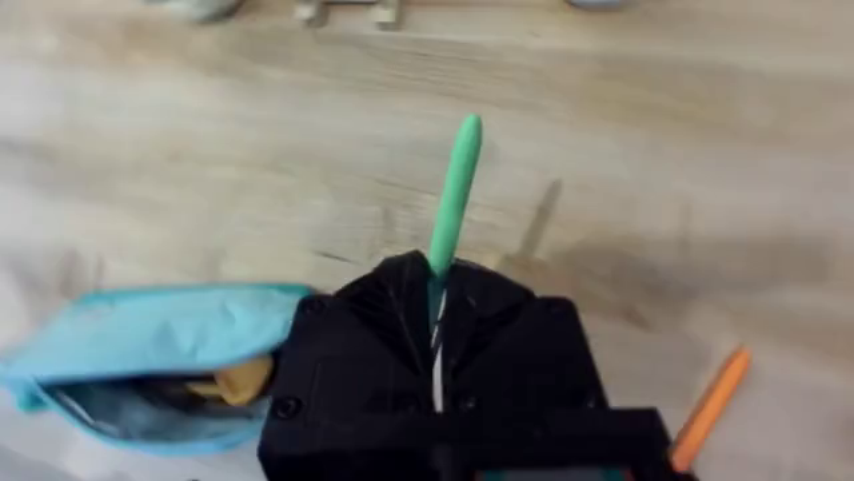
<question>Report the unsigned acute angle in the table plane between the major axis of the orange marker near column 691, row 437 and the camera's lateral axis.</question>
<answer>about 58 degrees</answer>
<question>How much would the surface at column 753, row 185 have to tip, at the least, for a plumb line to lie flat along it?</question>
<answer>about 90 degrees</answer>
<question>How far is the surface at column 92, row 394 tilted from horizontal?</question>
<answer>about 78 degrees</answer>
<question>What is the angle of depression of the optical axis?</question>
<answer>about 75 degrees</answer>
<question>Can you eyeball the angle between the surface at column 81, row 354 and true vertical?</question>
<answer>about 54 degrees</answer>
